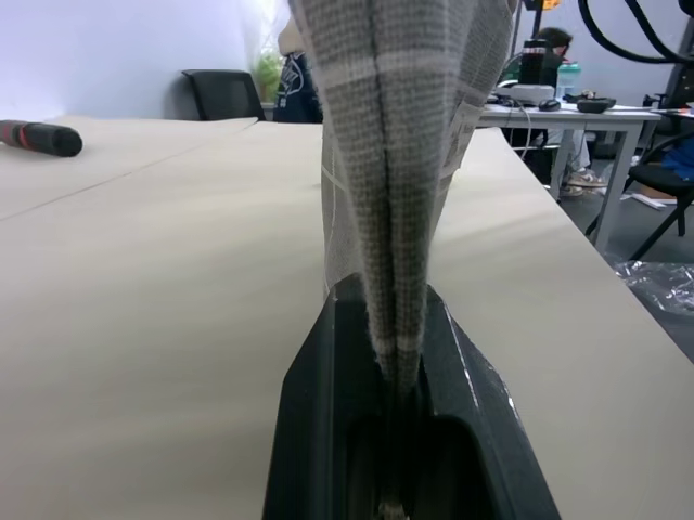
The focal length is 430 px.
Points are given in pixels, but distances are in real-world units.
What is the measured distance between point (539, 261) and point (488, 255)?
0.03 meters

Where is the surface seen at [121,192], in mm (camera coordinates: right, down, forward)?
(-192, -60, 363)

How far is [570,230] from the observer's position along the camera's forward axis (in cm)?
30.5

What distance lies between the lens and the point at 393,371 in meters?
0.06

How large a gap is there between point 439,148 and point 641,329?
0.611ft

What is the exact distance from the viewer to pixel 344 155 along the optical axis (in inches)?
2.39

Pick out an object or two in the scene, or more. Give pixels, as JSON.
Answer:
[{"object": "fabric", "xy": [402, 129]}]

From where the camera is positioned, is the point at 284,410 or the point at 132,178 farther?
the point at 132,178

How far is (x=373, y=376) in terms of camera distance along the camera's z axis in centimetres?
6.2

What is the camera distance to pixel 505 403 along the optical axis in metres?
0.06

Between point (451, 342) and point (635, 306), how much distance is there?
0.19 metres

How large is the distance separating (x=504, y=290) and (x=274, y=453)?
0.19 metres

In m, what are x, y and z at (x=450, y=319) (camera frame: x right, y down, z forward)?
(0.018, 0.010, 0.074)

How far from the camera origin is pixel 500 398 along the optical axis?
0.06 meters

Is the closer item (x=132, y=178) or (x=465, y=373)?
(x=465, y=373)

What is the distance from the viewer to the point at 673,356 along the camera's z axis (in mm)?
176

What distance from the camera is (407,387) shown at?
0.207 feet
